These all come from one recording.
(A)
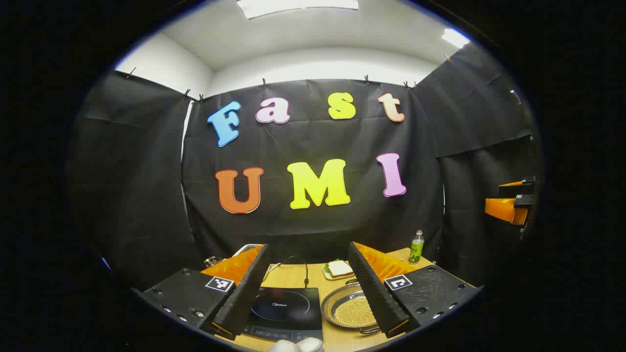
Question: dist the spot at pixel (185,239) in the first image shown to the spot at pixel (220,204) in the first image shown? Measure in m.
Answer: 0.390

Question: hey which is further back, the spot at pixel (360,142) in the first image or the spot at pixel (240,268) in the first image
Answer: spot at pixel (360,142) in the first image

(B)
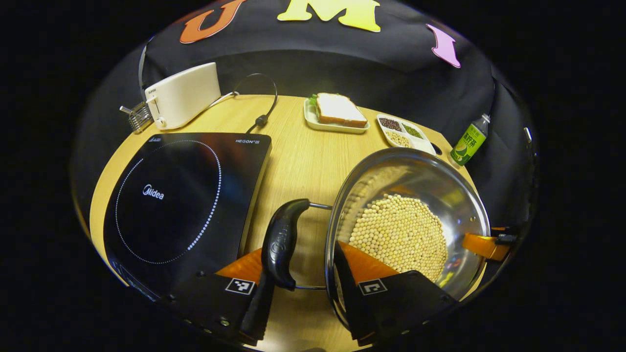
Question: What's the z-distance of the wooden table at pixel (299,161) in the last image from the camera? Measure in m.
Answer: 0.241

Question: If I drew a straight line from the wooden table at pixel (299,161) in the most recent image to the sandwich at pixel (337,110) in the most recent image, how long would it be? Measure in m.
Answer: 0.160

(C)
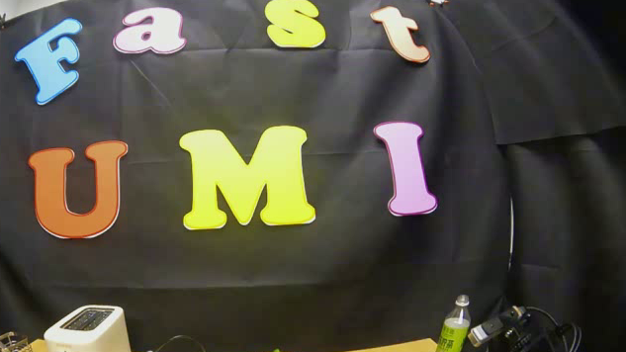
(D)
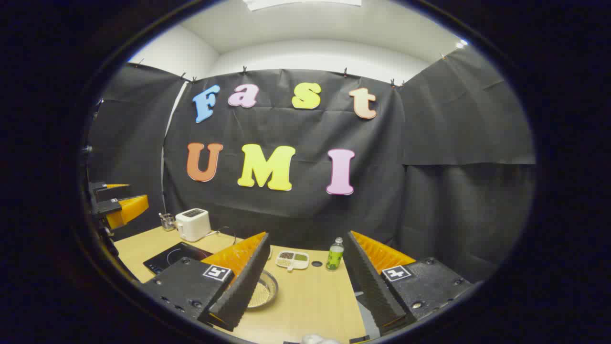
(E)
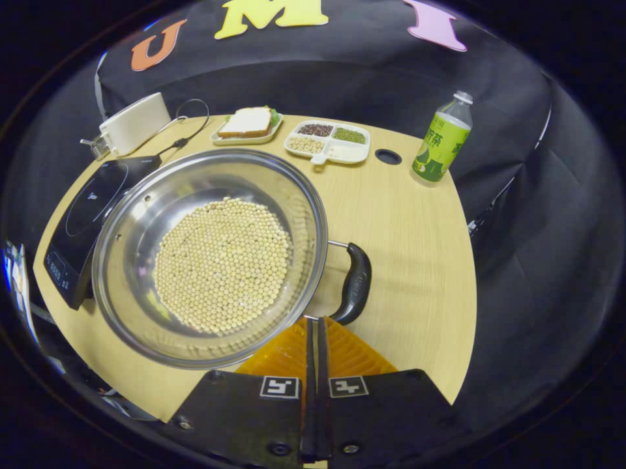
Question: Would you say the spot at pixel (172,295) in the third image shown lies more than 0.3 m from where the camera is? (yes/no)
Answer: Yes

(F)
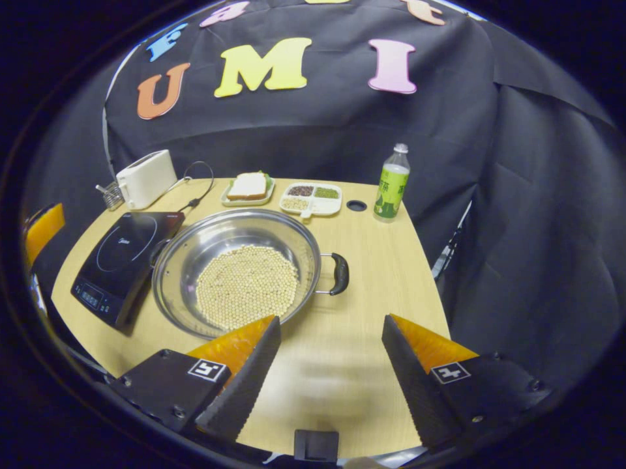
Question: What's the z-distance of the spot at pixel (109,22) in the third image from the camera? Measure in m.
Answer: 0.784

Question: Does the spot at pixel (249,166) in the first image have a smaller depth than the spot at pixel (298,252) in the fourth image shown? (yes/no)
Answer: No

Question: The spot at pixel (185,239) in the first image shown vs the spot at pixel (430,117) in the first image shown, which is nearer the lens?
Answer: spot at pixel (185,239) in the first image shown

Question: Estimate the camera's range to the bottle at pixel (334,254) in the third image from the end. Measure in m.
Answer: 0.563

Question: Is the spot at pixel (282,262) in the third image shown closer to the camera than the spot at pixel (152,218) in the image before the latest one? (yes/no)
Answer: No

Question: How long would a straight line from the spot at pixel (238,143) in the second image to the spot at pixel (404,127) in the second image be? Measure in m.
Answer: 0.398

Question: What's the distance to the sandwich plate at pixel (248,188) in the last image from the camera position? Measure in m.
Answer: 0.571

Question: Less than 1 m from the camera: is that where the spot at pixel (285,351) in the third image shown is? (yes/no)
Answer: Yes

